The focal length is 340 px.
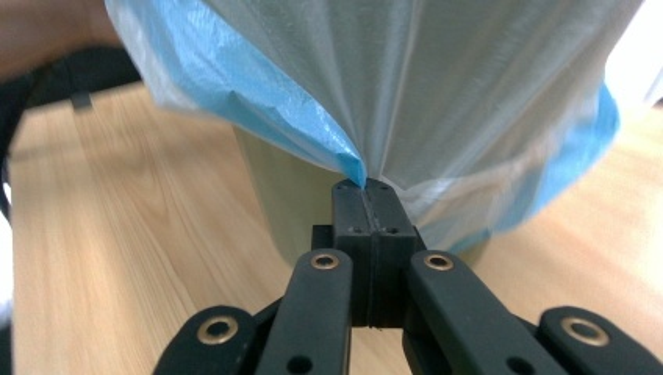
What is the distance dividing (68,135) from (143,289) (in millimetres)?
264

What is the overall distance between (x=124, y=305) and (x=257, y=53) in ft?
0.610

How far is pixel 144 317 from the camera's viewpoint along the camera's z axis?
19.8 cm

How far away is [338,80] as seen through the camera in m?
0.099

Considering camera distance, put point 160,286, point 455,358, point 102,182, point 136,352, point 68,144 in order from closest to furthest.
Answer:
point 455,358 → point 136,352 → point 160,286 → point 102,182 → point 68,144

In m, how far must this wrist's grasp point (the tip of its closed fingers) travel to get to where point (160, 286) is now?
0.164

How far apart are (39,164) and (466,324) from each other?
41.3cm

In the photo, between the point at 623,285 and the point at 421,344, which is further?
the point at 623,285

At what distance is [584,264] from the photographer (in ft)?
0.713

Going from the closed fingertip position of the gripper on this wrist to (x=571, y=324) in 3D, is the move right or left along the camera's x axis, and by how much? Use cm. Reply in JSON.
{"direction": "right", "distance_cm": 3.1}

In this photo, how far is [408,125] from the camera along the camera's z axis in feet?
0.366

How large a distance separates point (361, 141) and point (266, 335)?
2.71 inches

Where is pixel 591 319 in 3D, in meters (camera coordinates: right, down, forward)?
(0.044, 0.022, 0.056)

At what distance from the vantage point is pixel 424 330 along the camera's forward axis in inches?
2.75

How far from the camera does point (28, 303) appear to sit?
209 mm

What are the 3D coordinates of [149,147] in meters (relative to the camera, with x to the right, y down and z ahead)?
(-0.185, -0.042, 0.346)

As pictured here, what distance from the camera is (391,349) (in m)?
0.180

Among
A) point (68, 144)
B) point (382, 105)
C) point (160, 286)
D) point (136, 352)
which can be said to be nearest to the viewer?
point (382, 105)

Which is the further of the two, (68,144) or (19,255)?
(68,144)

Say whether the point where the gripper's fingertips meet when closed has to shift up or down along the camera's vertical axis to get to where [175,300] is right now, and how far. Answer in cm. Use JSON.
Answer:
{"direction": "down", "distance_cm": 6.1}

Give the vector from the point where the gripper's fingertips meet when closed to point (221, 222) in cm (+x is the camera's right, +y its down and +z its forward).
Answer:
(-9.2, 1.8, 14.6)

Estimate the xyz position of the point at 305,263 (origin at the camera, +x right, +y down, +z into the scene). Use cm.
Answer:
(-0.5, 1.6, 7.2)

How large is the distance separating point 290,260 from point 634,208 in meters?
0.260

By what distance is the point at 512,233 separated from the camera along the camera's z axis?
24.0 cm

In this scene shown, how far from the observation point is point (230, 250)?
0.774 feet

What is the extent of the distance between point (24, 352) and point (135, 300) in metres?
0.056
